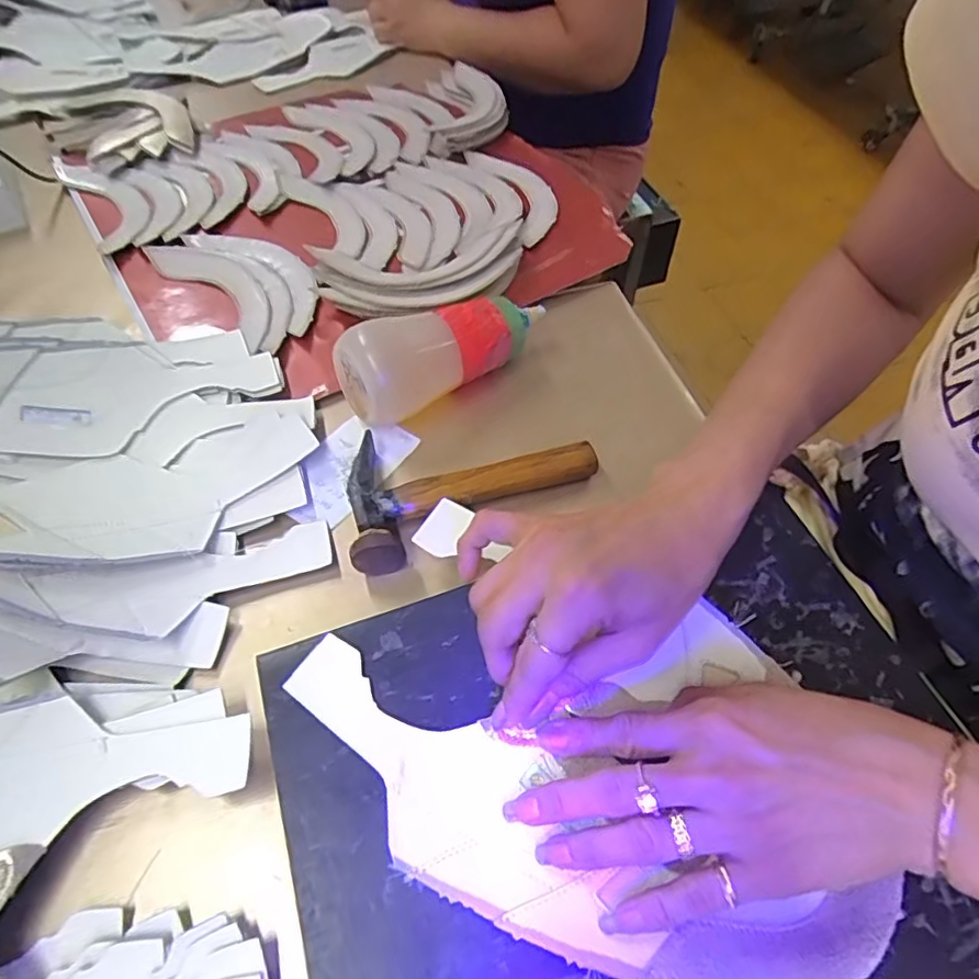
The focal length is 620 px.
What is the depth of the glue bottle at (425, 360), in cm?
41.7
